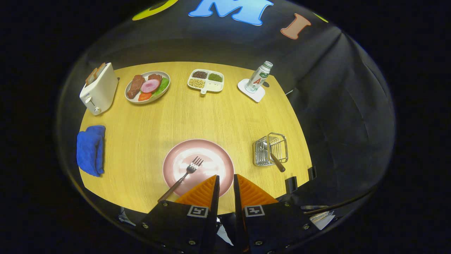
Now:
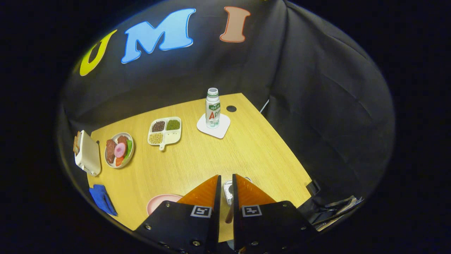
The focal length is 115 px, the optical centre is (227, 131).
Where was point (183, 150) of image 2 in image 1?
[222, 100]
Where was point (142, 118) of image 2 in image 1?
[181, 65]
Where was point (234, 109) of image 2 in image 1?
[268, 85]
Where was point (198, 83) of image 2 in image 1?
[245, 54]
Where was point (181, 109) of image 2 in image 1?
[222, 69]
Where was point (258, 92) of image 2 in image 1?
[286, 81]
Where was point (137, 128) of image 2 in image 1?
[174, 71]
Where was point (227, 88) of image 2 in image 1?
hidden
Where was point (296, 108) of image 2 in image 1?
[313, 105]
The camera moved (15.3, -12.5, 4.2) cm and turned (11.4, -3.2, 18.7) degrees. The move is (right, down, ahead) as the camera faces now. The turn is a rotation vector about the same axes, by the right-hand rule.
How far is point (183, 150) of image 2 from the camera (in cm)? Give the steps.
Same point in image 1: (222, 100)
Lens distortion: too large to triangulate
Depth by eye: about 43.1 cm
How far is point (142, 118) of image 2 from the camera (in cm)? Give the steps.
Same point in image 1: (181, 65)
Lens distortion: too large to triangulate
Depth by eye: about 51.8 cm
